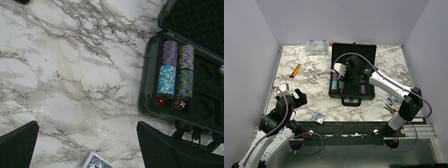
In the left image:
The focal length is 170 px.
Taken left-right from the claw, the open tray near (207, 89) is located 29cm right.
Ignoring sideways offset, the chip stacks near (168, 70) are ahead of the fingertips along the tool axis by 21cm.
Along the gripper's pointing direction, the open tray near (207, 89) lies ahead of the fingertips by 21cm.
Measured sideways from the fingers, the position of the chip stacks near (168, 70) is 17cm right.
